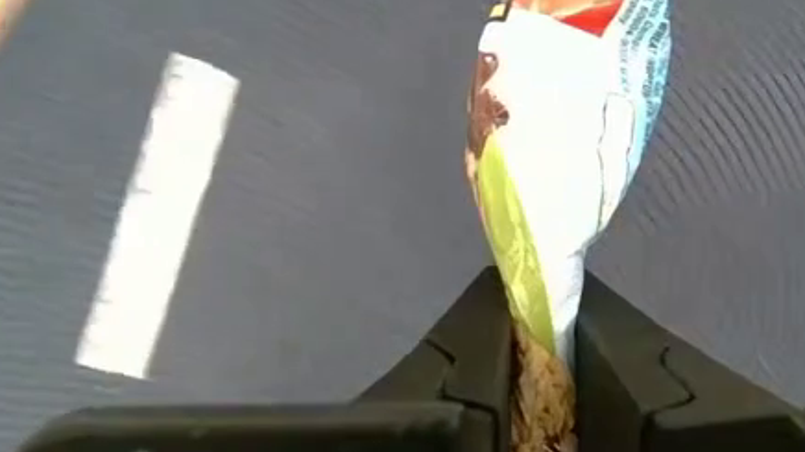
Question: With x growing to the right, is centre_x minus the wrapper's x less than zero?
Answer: yes

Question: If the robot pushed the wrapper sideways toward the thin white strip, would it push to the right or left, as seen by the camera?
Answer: left

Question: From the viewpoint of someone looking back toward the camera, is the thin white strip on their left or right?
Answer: right

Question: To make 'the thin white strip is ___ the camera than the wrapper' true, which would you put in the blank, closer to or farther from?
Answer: farther from

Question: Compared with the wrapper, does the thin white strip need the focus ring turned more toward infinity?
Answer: yes

